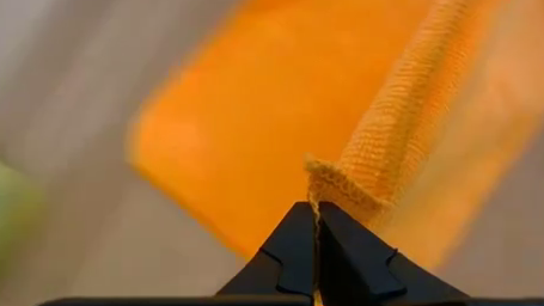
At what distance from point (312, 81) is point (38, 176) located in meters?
0.21

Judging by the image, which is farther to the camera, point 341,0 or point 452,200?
point 341,0

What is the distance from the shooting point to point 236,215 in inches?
10.29

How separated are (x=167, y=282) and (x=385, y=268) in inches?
8.42

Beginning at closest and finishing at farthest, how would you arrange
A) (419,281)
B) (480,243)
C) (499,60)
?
(419,281) < (480,243) < (499,60)

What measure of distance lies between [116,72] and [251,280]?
270mm

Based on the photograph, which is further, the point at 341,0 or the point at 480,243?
the point at 341,0

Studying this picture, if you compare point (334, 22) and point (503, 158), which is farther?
point (334, 22)

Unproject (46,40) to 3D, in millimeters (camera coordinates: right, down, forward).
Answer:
(-178, -89, 306)

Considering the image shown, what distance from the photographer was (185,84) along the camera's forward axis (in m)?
0.29

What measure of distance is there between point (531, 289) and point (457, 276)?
0.05m

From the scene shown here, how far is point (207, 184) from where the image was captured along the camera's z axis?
0.27 metres

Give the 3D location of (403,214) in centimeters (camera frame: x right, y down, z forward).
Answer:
(8.7, 4.1, 25.3)

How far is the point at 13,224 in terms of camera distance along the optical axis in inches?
10.55

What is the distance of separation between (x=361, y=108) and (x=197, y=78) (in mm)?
122

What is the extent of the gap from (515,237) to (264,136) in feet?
0.59

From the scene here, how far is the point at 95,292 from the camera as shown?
0.832ft

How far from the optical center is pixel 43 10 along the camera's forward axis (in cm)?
31.3

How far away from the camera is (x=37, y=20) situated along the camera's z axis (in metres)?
0.31

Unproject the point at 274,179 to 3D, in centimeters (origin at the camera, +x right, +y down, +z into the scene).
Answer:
(0.2, 1.9, 26.6)

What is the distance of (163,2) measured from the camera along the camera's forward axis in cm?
30.9

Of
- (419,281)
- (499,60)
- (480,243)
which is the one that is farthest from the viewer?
(499,60)

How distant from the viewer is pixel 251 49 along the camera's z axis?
294mm
